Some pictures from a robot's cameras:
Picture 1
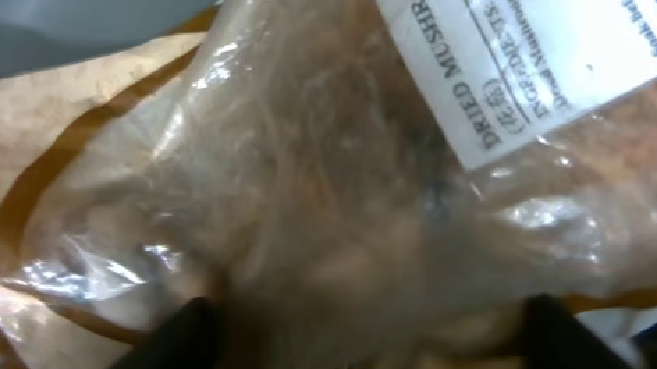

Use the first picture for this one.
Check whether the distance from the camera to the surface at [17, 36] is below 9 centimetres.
no
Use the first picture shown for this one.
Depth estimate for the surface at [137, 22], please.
10.9 centimetres
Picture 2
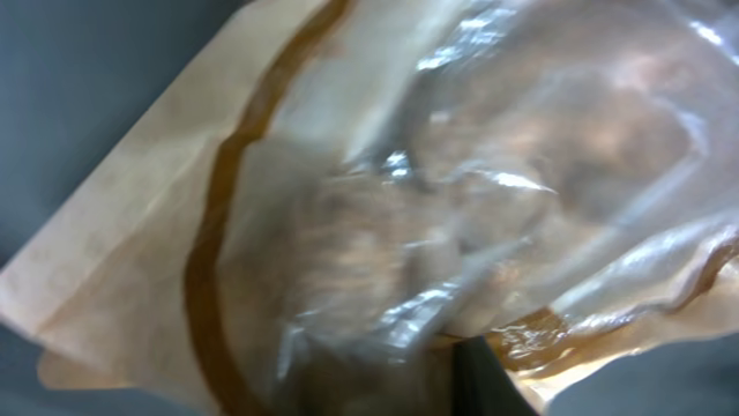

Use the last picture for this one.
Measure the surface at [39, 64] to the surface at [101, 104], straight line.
1.1 centimetres
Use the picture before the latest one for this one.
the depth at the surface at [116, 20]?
11.0 centimetres
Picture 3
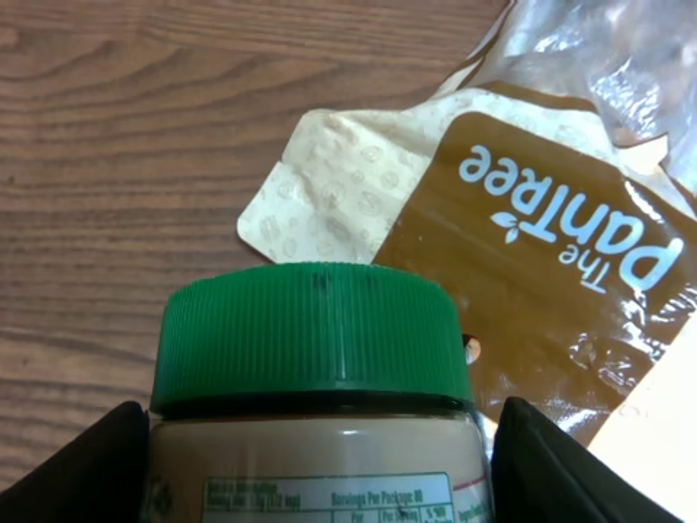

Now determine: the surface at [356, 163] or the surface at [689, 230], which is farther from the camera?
the surface at [356, 163]
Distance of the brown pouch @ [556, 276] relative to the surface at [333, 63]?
12.0 centimetres
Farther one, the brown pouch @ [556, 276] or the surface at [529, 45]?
the surface at [529, 45]
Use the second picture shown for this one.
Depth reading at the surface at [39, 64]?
6.5 centimetres
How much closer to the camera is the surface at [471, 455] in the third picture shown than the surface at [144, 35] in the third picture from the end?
3.0 centimetres
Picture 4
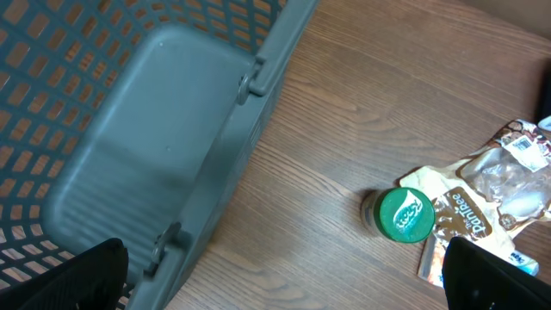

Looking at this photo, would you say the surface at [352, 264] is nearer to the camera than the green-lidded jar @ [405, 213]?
no
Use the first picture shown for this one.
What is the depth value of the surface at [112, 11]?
11.0 centimetres
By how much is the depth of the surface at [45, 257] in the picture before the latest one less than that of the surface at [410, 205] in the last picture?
18.3 centimetres
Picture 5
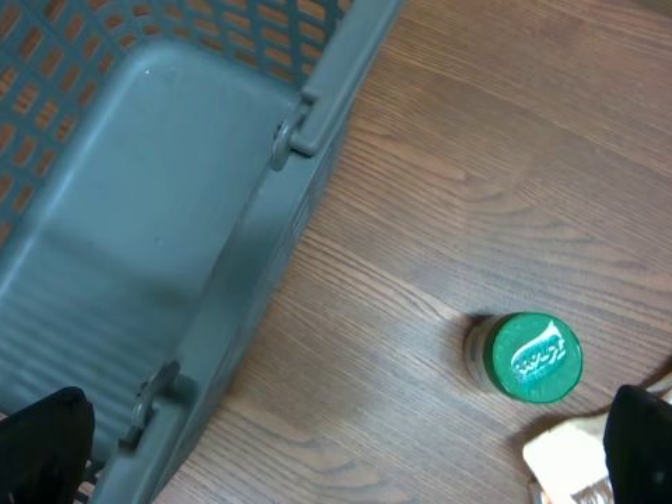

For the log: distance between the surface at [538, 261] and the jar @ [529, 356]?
12.9 centimetres
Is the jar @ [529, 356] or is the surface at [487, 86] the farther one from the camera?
the surface at [487, 86]
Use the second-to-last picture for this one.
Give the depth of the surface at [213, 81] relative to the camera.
44.0 centimetres
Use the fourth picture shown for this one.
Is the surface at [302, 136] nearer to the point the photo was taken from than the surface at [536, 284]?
no
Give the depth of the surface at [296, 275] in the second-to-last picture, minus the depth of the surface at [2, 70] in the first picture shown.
28.1 centimetres
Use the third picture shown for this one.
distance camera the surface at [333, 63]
18.6 centimetres
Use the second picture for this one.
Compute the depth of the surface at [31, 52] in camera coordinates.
6.4 centimetres
